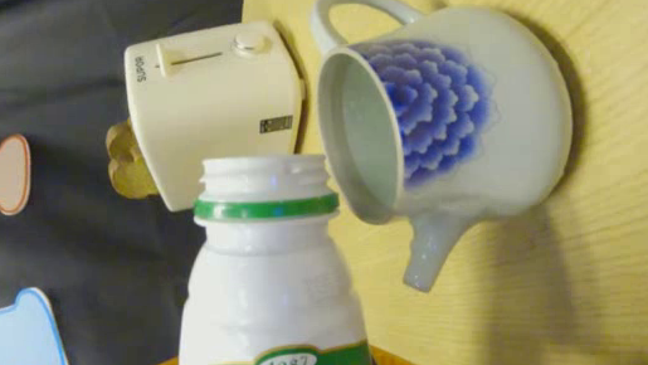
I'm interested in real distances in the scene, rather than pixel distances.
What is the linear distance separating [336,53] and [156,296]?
1.596ft

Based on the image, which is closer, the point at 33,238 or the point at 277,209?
the point at 277,209

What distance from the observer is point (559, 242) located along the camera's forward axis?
0.13m

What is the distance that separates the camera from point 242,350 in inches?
3.52

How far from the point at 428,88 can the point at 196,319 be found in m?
0.09

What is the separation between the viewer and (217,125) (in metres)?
0.34

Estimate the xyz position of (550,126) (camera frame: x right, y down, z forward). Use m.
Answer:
(0.064, -0.017, 0.099)

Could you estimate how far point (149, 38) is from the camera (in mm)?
481

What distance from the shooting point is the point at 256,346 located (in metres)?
0.09

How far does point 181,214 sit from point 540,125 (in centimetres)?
51.0

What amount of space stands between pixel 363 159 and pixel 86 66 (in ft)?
1.62

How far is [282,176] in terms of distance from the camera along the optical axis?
9.8 centimetres

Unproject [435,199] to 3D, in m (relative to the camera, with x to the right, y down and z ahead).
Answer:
(0.031, 0.005, 0.107)

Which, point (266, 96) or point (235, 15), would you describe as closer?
point (266, 96)

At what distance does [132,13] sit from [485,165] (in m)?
0.54

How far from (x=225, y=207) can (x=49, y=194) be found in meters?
0.55

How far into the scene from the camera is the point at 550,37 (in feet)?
0.35

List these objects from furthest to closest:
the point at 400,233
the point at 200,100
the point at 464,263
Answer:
the point at 200,100 → the point at 400,233 → the point at 464,263

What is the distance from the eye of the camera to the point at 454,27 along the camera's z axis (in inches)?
4.26

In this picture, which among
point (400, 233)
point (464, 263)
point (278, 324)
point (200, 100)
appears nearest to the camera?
point (278, 324)

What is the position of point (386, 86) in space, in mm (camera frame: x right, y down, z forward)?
(16, -26, 93)

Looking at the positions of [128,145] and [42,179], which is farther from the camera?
[42,179]

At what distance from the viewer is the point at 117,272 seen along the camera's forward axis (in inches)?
18.99
